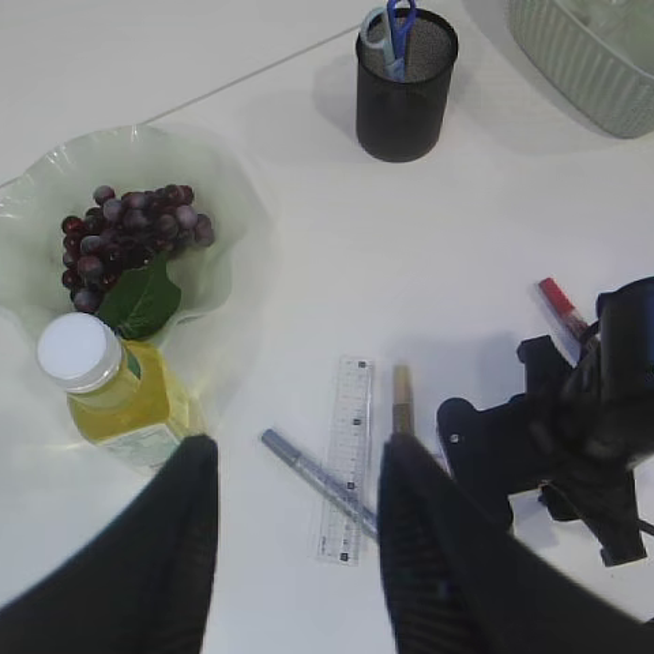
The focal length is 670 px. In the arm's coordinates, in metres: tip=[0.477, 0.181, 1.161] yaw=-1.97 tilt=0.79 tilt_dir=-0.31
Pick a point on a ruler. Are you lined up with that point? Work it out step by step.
Ruler: pixel (346, 457)
Spot straight below the gripper: (337, 572)
Gap right in the image ~ 0.009 m
Gap up in the image ~ 0.082 m
Image right, in the arm's axes = (cos(yaw), sin(yaw)) = (cos(-1.97), sin(-1.97)) = (-0.389, -0.921)
Image up, in the arm's axes = (-sin(yaw), cos(yaw)) = (0.921, -0.389)
Move = gap right * image right + gap up * image up = 0.009 * (-0.389, -0.921) + 0.082 * (0.921, -0.389) = (0.072, -0.040) m
Target = tip + move = (0.477, 0.181) + (0.072, -0.040) = (0.549, 0.141) m
Distance to move = sqrt(0.072**2 + (-0.040)**2) = 0.082 m
Lined up (within 0.02 m)? 0.082 >= 0.02, so no
